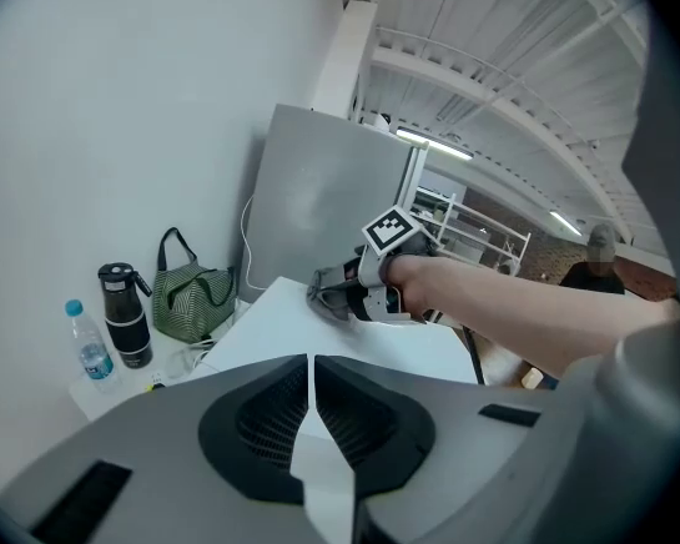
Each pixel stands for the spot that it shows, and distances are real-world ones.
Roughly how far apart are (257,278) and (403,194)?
2.066 ft

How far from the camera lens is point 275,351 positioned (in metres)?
0.249

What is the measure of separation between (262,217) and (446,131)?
2856mm

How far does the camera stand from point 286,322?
0.313 m

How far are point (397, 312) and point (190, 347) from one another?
52.4 centimetres

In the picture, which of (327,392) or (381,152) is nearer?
(327,392)

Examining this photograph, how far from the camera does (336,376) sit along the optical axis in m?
0.082

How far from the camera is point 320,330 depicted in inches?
13.03

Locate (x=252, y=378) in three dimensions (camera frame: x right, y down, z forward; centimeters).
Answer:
(-3.6, 4.7, 7.0)

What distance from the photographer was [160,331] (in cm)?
38.8

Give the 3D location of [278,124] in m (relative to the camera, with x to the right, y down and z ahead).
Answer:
(-0.204, -0.519, 0.523)

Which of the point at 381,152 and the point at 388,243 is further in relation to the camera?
the point at 381,152

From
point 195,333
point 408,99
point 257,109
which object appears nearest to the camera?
point 195,333

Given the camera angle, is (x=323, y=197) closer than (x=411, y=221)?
No

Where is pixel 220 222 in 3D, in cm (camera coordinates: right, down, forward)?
(-42.9, -17.3, 58.0)

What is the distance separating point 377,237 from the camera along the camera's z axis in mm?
260

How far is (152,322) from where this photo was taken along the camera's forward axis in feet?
1.253

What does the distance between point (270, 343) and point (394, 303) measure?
18.3 cm

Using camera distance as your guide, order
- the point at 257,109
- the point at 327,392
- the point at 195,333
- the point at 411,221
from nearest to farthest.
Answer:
the point at 327,392 → the point at 411,221 → the point at 195,333 → the point at 257,109

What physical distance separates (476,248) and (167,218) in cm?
391.5

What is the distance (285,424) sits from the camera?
7.7 cm

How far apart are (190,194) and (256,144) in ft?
1.213

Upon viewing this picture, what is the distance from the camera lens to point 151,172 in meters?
0.266
